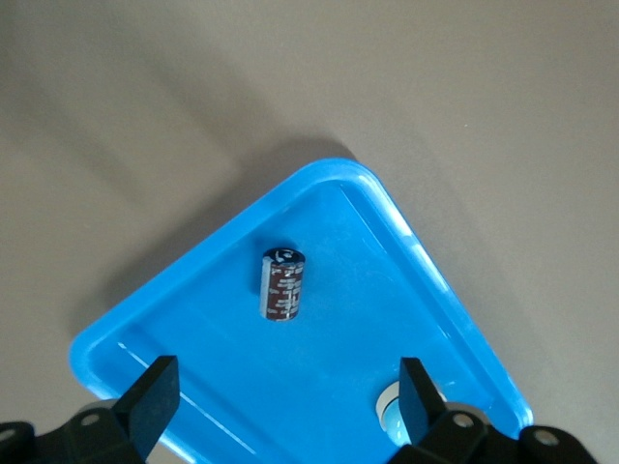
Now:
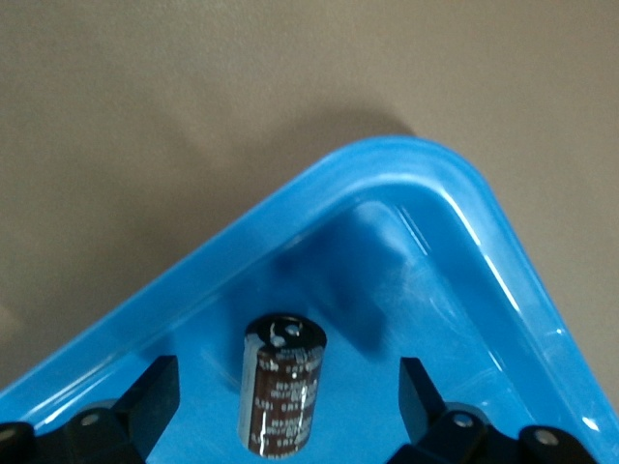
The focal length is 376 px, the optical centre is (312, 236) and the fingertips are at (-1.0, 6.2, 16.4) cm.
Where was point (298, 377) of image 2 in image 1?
[291, 276]
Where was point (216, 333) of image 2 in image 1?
[245, 259]
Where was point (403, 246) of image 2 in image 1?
[346, 210]
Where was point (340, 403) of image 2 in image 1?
[314, 299]
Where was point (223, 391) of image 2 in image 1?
[249, 294]
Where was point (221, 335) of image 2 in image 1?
[247, 260]
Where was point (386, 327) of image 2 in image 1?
[338, 255]
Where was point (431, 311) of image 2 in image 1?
[363, 246]
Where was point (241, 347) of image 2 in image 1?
[260, 264]
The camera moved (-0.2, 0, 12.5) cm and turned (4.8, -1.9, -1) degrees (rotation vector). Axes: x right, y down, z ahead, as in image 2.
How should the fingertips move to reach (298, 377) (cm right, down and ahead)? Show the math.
Match in image 1: (291, 276)
Lens distortion: small
With the camera's turn undone = (291, 276) rotated by (-4.8, 1.9, 1) degrees = (302, 308)
Disparity in y = 308 - 377 = -69 px
Pixels from centre = 308 - 236 = 72 px
Depth = (focal length * move down - pixels from centre * move ahead) / disparity = (376 * 0 - 72 * 12.5) / (-69) = (0 - 900) / (-69) = -900 / (-69) = 13.0 cm
Right of the camera = (x - centre x) * depth / focal length = (298 - 312) * 13.0 / 376 = -0.5 cm
Down from the camera = (y - centre y) * depth / focal length = (377 - 236) * 13.0 / 376 = 4.9 cm
Offset = (right, down, depth) - fingertips = (-0.5, 4.9, 13.0) - (-1.0, 6.2, 16.4) = (0.5, -1.3, -3.4) cm
Between the fingers? maybe
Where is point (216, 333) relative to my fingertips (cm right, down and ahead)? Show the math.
Match in image 1: (245, 259)
Lens distortion: small
With the camera's turn undone = (245, 259) rotated by (-4.8, 1.9, 1) degrees = (257, 290)
Disparity in y = 290 - 333 = -43 px
Pixels from centre = 290 - 236 = 54 px
Depth = (focal length * move down - pixels from centre * move ahead) / disparity = (376 * 0 - 54 * 12.5) / (-43) = (0 - 675) / (-43) = -675 / (-43) = 15.7 cm
Right of the camera = (x - centre x) * depth / focal length = (216 - 312) * 15.7 / 376 = -4.0 cm
Down from the camera = (y - centre y) * depth / focal length = (333 - 236) * 15.7 / 376 = 4.1 cm
Offset = (right, down, depth) - fingertips = (-4.0, 4.1, 15.7) - (-1.0, 6.2, 16.4) = (-3.0, -2.1, -0.7) cm
Between the fingers? no
